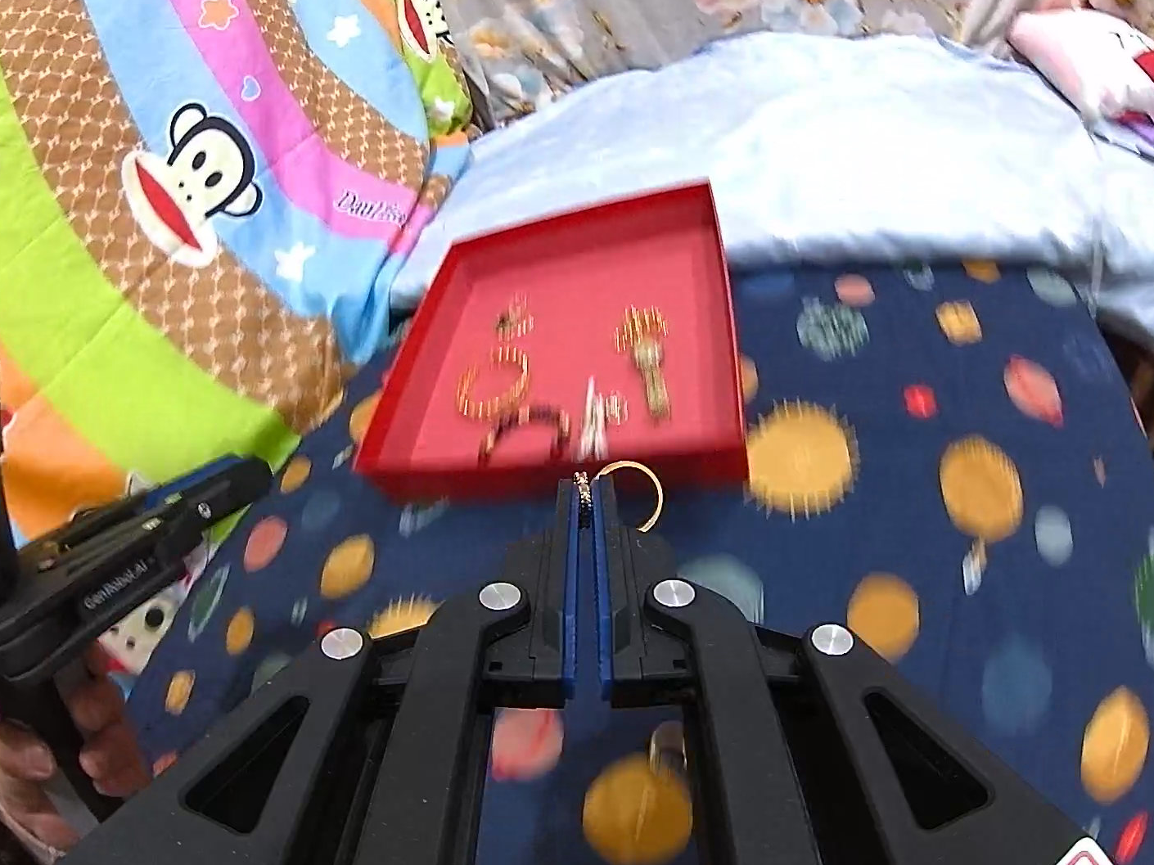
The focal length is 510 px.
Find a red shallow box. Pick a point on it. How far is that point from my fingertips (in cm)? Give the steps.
Where the fingertips would meet: at (591, 511), depth ≈ 12.9 cm
Red shallow box: at (654, 250), depth ≈ 41.7 cm
Ahead = object depth - fingertip depth = 41.7 - 12.9 = 28.8 cm
Right of the fingertips ≈ 5.5 cm
Down from the fingertips ≈ -13.8 cm
Distance = sqrt(ahead^2 + right^2 + down^2) = sqrt(28.8^2 + 5.5^2 + (-13.8)^2) = 32.4 cm
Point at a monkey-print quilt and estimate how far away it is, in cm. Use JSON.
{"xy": [199, 103], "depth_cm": 44.6}
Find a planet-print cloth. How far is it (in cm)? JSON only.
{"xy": [953, 491], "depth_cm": 20.6}
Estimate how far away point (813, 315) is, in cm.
34.2
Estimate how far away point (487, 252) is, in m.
0.46
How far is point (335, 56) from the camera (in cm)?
66.1
